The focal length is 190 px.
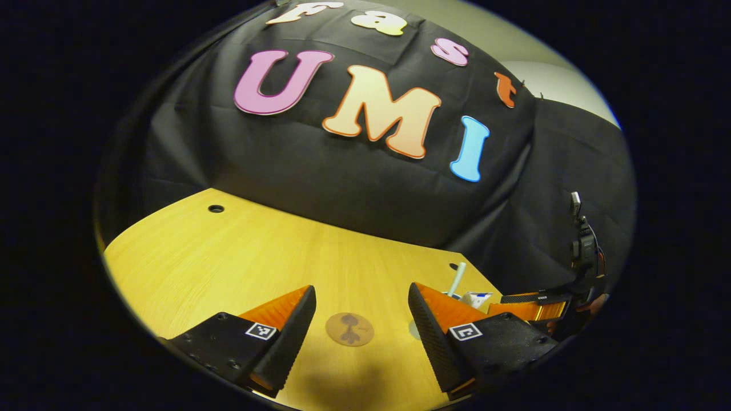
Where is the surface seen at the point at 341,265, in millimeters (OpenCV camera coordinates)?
(-57, 154, 428)

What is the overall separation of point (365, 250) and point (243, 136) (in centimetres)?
57.5

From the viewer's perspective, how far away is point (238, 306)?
0.198m

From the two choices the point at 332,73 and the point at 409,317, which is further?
the point at 332,73

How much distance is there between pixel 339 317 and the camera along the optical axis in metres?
0.265

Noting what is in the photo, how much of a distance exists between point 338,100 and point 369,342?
68.6 centimetres

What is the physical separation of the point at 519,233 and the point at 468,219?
281 mm

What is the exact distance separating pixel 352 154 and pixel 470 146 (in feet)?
1.570

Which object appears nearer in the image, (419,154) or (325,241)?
(325,241)

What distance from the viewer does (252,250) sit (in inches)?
13.55

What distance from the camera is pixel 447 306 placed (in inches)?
3.83

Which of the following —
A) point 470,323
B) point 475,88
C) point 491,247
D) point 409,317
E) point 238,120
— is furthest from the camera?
point 491,247

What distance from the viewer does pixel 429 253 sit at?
2.195ft

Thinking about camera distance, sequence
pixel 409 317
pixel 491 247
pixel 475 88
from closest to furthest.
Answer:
pixel 409 317 < pixel 475 88 < pixel 491 247

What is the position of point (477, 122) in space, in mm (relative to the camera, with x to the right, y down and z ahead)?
(475, -419, 579)

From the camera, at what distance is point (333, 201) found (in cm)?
60.8

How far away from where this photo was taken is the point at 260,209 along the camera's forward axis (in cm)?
53.8

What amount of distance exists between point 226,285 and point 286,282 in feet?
0.396

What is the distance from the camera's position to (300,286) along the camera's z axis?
310 mm

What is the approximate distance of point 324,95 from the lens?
1.494 feet

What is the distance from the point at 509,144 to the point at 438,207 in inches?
21.55

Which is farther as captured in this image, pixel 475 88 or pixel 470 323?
pixel 475 88

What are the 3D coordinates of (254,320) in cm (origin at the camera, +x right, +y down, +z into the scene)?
(-6.4, 7.3, 7.2)
